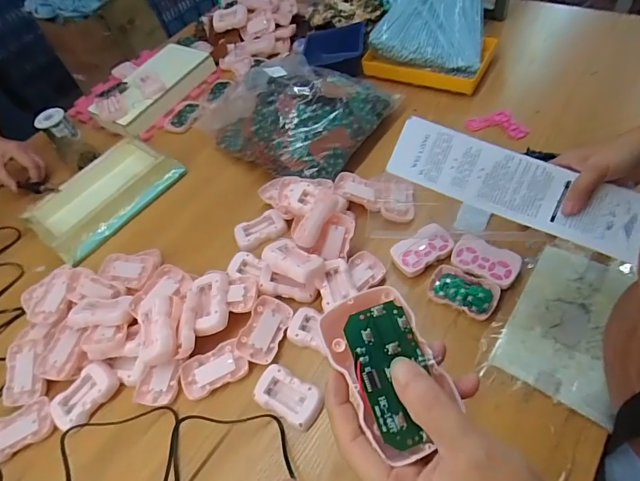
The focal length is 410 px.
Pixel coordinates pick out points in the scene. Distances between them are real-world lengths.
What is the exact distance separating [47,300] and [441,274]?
1.957ft

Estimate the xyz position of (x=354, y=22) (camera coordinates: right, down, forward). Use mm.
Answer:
(80, -493, 924)

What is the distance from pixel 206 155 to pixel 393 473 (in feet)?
2.403

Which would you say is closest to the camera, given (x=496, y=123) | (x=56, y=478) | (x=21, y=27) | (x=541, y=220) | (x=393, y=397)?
(x=393, y=397)

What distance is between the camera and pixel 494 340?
526 millimetres

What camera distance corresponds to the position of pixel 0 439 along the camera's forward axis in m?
0.561

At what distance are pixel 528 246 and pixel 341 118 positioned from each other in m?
0.365

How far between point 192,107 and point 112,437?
637 mm

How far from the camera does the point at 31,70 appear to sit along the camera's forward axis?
2.006m

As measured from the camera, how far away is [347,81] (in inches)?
29.53

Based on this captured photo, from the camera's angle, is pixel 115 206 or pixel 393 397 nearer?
pixel 393 397

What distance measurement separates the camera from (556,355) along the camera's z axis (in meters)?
0.496

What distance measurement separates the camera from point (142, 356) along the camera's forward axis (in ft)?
1.813

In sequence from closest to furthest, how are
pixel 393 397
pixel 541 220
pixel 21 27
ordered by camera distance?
pixel 393 397 → pixel 541 220 → pixel 21 27

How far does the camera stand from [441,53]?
0.827 metres

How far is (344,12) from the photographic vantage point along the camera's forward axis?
93.8cm

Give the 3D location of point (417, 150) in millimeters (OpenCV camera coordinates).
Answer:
(116, -107, 487)

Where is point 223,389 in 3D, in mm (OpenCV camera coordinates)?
(-126, 195, 554)

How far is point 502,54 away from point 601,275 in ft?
1.816

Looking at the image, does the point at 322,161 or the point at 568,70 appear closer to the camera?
the point at 322,161

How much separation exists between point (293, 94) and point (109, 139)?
1.611 ft

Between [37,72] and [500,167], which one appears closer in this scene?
[500,167]

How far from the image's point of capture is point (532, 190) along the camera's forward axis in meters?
0.453
